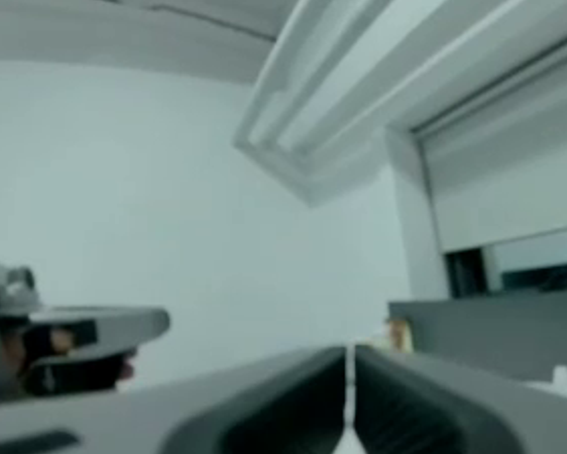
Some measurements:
farther target (the surface at <295, 162>, the surface at <93, 208>): surface at <295, 162>
the surface at <457, 134> camera distance (m): 1.1
the surface at <249, 241> distance to camera (m): 1.8
estimated 3D distance, the surface at <457, 134> to the surface at <249, 241> (m): 1.3
distance from camera to the surface at <212, 208> (m): 1.8
